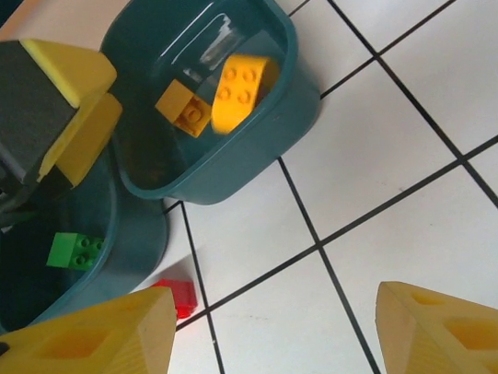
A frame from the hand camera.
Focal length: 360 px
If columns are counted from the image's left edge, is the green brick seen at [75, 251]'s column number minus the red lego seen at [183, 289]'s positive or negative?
negative
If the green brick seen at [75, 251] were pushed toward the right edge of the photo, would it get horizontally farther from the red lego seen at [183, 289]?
no
